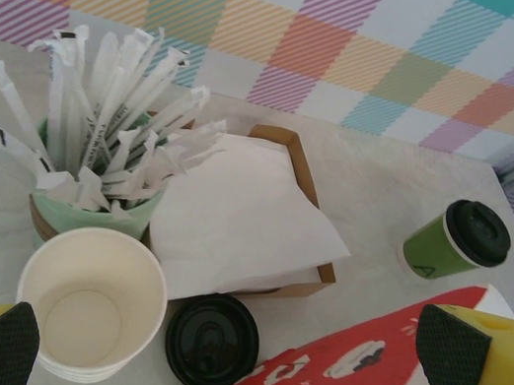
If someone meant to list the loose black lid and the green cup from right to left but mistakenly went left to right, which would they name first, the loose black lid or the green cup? The green cup.
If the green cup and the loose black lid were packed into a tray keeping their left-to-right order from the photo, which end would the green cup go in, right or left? Left.
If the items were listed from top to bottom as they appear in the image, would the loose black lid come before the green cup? No.
